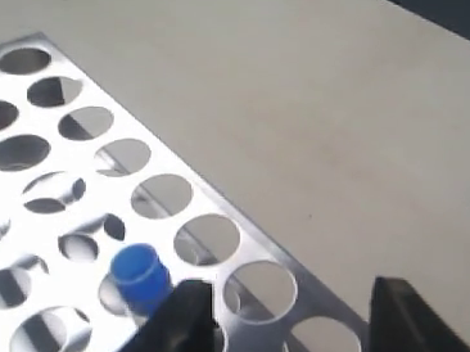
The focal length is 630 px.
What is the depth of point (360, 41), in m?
0.45
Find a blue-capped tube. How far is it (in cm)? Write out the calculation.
Pixel: (140, 276)
Opposite edges: (120, 293), (163, 266)
Size in the image = sqrt((163 - 120)^2 + (293 - 266)^2) = 51 px
True size ≈ 1.1 cm
Depth = focal length * true size / size in the image = 630 * 1.1 / 51 = 13.6 cm
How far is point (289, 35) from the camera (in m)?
0.46
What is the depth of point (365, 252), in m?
0.31
